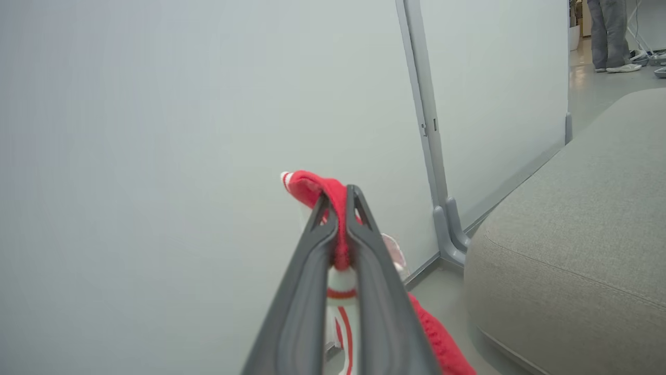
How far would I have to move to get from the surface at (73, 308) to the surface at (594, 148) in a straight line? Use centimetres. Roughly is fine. Somewhere around 109 cm.
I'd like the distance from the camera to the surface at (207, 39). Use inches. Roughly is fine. 16 in.
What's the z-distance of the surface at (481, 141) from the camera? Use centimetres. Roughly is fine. It's 84 cm away.
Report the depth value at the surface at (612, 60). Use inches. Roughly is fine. I'd say 102 in.
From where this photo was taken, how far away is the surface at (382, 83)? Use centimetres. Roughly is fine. Roughly 61 cm.
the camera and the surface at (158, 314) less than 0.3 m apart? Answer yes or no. no
